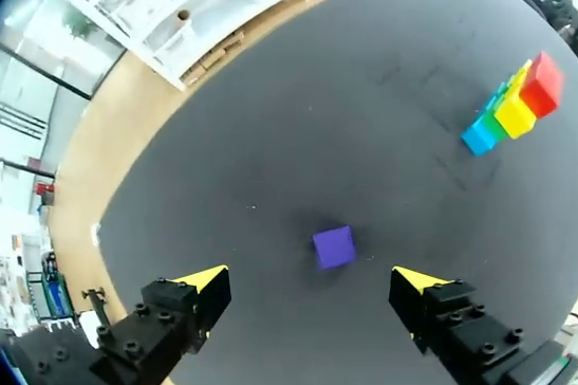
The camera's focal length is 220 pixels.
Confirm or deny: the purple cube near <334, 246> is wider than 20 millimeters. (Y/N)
Y
